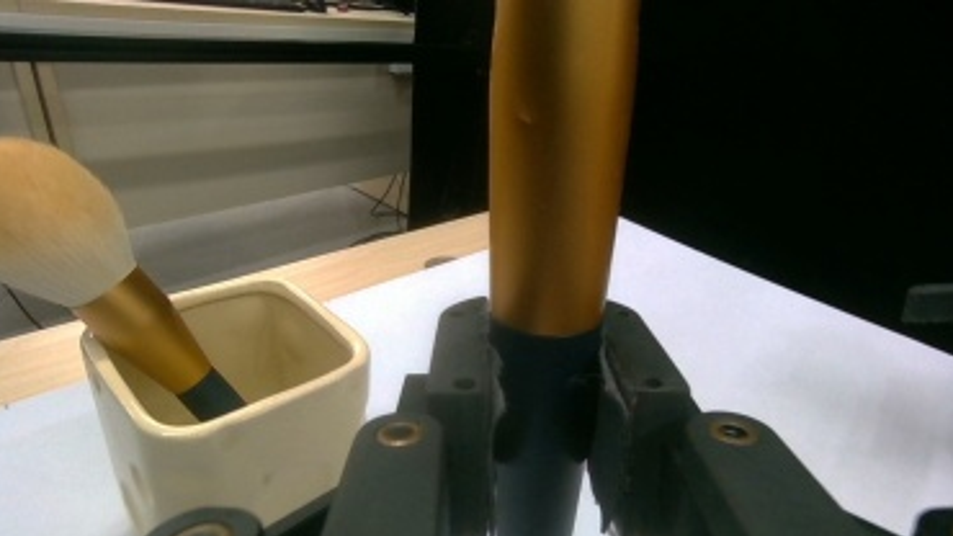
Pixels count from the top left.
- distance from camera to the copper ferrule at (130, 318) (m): 0.186
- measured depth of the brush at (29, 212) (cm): 16.0
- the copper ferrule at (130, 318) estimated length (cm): 4.3
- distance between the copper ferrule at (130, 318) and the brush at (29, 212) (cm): 4.2
